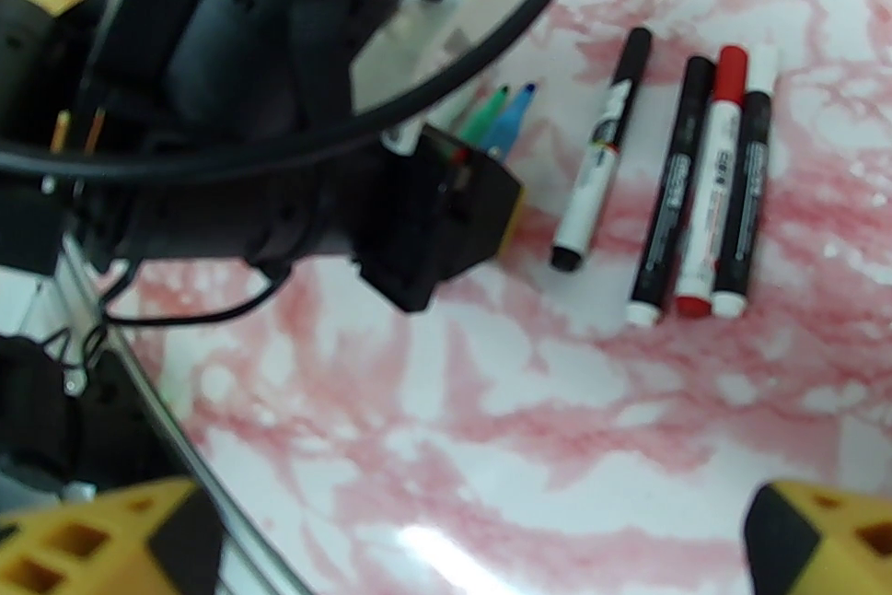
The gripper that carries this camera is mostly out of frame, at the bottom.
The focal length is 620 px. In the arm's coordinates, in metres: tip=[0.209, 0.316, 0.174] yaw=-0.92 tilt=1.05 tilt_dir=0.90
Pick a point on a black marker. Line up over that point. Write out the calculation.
Black marker: pixel (653, 281)
Where the gripper would land: (658, 536)
Error right in the image: about 0.011 m
Error up in the image: about 0.110 m
Image right, in the arm's axes = (cos(yaw), sin(yaw)) = (cos(-0.92), sin(-0.92)) = (0.606, -0.796)
Image up, in the arm's axes = (-sin(yaw), cos(yaw)) = (0.796, 0.606)
Move = error right * image right + error up * image up = 0.011 * (0.606, -0.796) + 0.110 * (0.796, 0.606) = (0.094, 0.058) m
New position = tip + move = (0.209, 0.316) + (0.094, 0.058) = (0.303, 0.374) m
Distance to move = sqrt(0.094^2 + 0.058^2) = 0.110 m
Lined up before the move (within 0.02 m)? 0.110 >= 0.02, so no
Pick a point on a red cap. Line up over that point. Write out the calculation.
Red cap: pixel (735, 61)
Where the gripper would land: (658, 536)
Error right in the image: about 0.074 m
Error up in the image: about 0.216 m
Image right, in the arm's axes = (cos(yaw), sin(yaw)) = (cos(-0.92), sin(-0.92)) = (0.606, -0.796)
Image up, in the arm's axes = (-sin(yaw), cos(yaw)) = (0.796, 0.606)
Move = error right * image right + error up * image up = 0.074 * (0.606, -0.796) + 0.216 * (0.796, 0.606) = (0.217, 0.072) m
New position = tip + move = (0.209, 0.316) + (0.217, 0.072) = (0.426, 0.388) m
Distance to move = sqrt(0.217^2 + 0.072^2) = 0.229 m
Lined up before the move (within 0.02 m)? 0.229 >= 0.02, so no
